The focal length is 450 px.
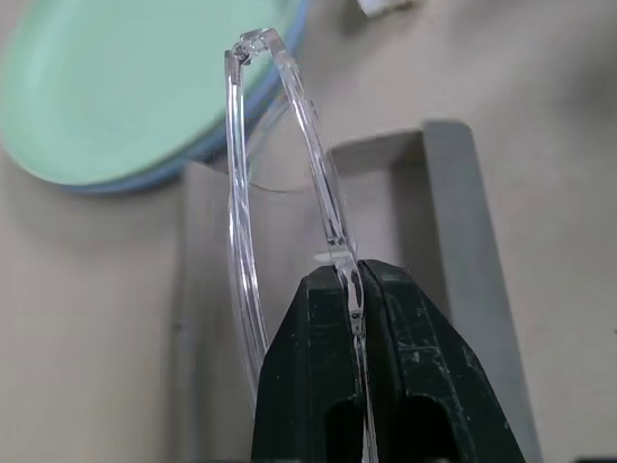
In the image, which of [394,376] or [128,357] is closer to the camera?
[394,376]

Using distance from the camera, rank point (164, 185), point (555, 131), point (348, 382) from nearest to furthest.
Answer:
1. point (348, 382)
2. point (555, 131)
3. point (164, 185)

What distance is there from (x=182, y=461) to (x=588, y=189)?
0.558 feet

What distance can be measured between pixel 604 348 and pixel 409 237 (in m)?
0.07

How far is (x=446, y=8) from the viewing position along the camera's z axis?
20.2 cm

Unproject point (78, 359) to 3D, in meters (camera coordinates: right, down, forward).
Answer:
(-0.110, 0.062, 0.210)

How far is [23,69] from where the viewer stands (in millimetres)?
266

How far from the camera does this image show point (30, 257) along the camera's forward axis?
23.9cm

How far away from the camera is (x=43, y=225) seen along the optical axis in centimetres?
24.2

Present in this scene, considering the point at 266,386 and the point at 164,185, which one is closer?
the point at 266,386

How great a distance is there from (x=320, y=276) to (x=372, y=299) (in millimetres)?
12

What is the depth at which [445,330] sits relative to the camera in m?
0.07

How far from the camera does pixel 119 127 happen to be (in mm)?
238

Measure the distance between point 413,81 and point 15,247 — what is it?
0.23m

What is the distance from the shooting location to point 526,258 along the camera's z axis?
0.16 metres

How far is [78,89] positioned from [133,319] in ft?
0.48

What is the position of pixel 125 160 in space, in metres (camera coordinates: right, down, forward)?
(-0.093, -0.036, 0.224)

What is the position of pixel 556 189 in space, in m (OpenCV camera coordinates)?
(0.092, -0.015, 0.165)

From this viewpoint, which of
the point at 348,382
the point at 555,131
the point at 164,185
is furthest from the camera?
the point at 164,185

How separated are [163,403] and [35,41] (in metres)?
0.24

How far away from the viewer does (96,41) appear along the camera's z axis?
26.7cm

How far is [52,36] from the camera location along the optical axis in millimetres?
274
